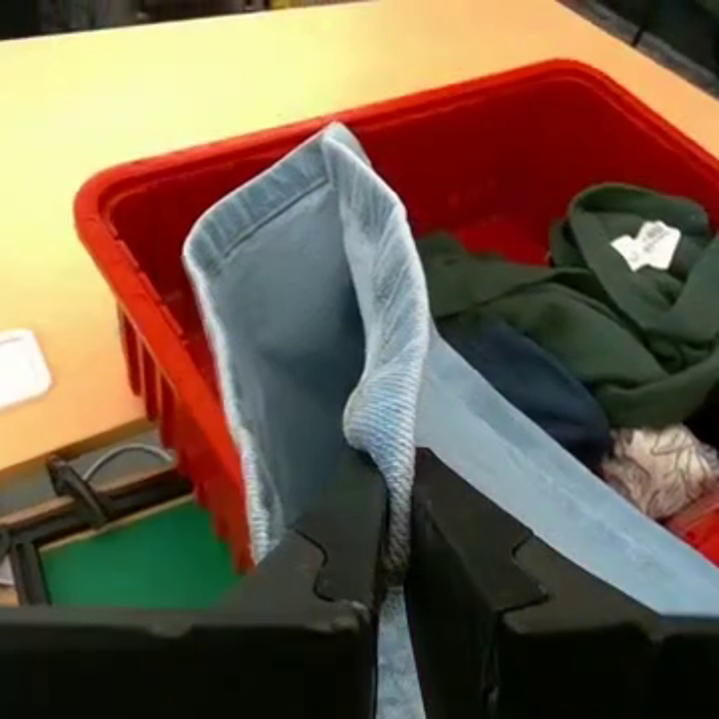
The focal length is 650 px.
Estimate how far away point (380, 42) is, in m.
1.157
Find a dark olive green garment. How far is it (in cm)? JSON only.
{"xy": [644, 328], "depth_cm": 57.3}
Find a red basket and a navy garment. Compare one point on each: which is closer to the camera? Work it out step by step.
Red basket: pixel (488, 148), depth ≈ 71.6 cm
Navy garment: pixel (518, 368), depth ≈ 57.7 cm
Depths: 57.7 < 71.6
Answer: navy garment
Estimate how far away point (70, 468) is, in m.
0.573
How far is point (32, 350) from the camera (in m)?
0.637
